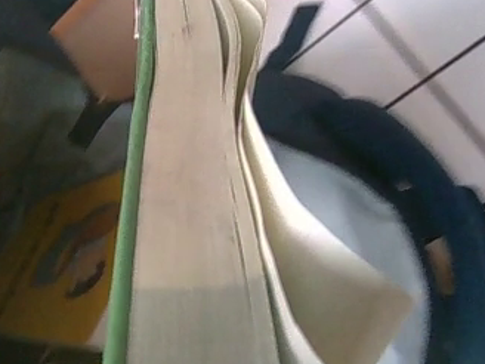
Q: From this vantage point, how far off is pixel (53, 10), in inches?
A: 20.9 inches
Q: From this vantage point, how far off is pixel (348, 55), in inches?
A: 17.9 inches
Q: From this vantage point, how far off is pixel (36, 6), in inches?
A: 20.7 inches
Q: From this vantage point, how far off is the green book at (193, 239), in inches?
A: 2.7 inches
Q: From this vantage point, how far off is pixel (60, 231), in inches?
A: 17.6 inches
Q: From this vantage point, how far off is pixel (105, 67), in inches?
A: 23.1 inches
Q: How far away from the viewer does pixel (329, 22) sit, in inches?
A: 19.0 inches
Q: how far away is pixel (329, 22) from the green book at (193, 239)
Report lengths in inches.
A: 17.4 inches
